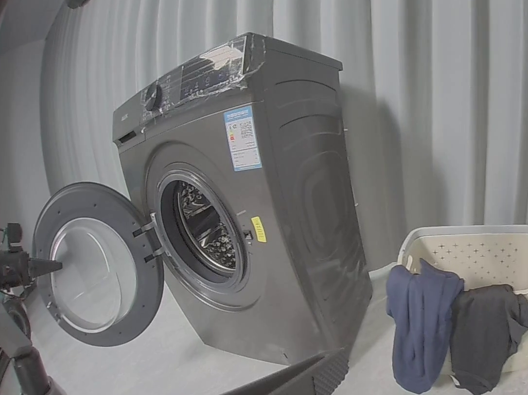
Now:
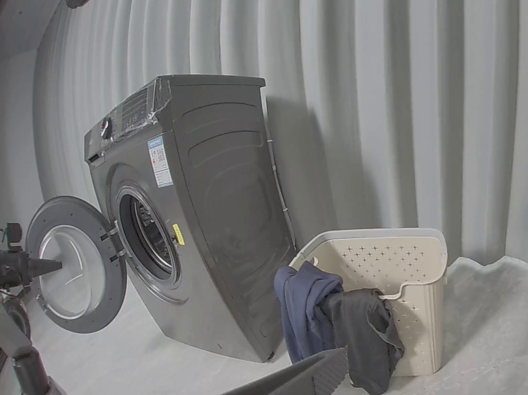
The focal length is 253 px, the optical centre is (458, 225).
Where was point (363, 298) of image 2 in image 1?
[498, 295]
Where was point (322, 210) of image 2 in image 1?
[385, 207]
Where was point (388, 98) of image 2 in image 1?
[471, 95]
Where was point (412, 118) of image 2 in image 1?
[489, 116]
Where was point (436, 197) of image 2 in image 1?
[509, 195]
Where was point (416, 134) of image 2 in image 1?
[492, 132]
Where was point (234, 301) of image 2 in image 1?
[318, 305]
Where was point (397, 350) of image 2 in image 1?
[515, 346]
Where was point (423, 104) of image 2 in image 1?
[502, 103]
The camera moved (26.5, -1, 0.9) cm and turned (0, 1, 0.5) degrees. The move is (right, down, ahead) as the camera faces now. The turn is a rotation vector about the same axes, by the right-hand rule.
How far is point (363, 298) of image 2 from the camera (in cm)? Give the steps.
Match in image 1: (498, 295)
Lens distortion: too large to triangulate
Estimated depth ≈ 48.3 cm
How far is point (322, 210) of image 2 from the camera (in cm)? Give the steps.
Match in image 1: (385, 207)
Lens distortion: too large to triangulate
Estimated depth ≈ 99.6 cm
